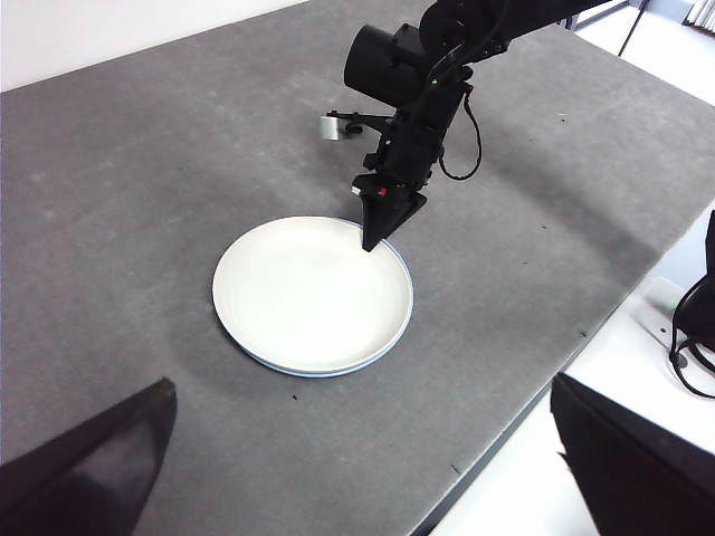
Tell me the distance from the viewpoint to the point at (123,484). Roughly is fine.
4 inches
Depth reading at the point at (122,58)? Roughly is fine.
31 inches
Does the photo show a white plate?
yes
